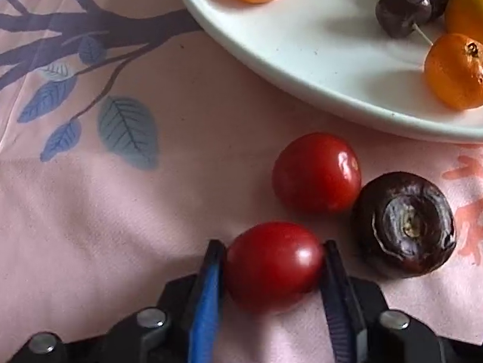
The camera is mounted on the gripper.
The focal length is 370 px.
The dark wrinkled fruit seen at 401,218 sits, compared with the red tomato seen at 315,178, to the right in the photo.
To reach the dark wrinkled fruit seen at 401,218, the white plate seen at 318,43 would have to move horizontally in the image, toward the right.
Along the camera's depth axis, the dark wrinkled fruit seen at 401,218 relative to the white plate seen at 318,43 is closer.
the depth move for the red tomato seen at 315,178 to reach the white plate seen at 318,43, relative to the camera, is farther
